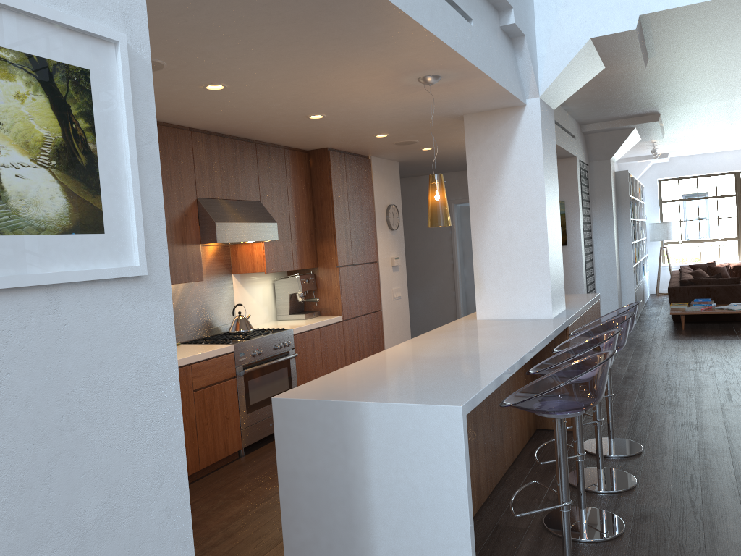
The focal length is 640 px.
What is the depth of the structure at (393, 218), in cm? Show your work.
Edges: (392, 204), (393, 230)
True size ≈ 30.7 cm
Size in the image = √((393 - 392)² + (230 - 204)²) = 26 px
Depth = focal length × true size / size in the image = 640 × 30.7 / 26 = 755.7 cm
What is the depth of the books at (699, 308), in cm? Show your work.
Edges: (685, 309), (713, 307)
True size ≈ 40.0 cm
Size in the image = √((713 - 685)² + (309 - 307)²) = 28 px
Depth = focal length × true size / size in the image = 640 × 40.0 / 28 = 914.3 cm
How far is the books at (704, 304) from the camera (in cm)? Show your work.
Edges: (689, 303), (716, 304)
True size ≈ 39.9 cm
Size in the image = √((716 - 689)² + (304 - 303)²) = 27 px
Depth = focal length × true size / size in the image = 640 × 39.9 / 27 = 945.8 cm
